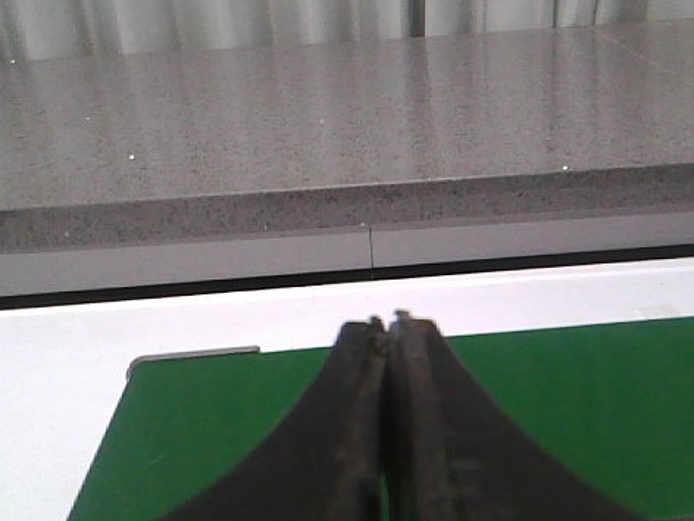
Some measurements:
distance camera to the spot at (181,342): 59.8 centimeters
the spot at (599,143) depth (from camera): 65.5 centimeters
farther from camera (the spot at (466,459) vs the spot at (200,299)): The spot at (200,299)
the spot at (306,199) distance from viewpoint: 61.5 centimeters
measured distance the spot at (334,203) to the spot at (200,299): 15.0 centimeters
